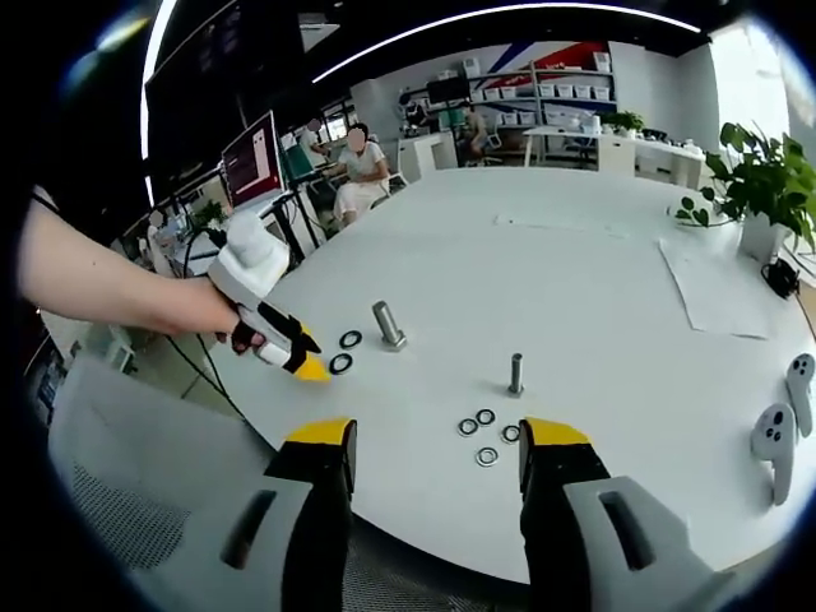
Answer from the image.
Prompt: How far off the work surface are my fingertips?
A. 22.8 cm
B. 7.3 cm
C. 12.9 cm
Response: C.

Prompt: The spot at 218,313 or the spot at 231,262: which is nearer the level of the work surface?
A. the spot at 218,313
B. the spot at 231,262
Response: A.

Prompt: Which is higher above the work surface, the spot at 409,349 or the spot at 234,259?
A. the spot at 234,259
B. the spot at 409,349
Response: A.

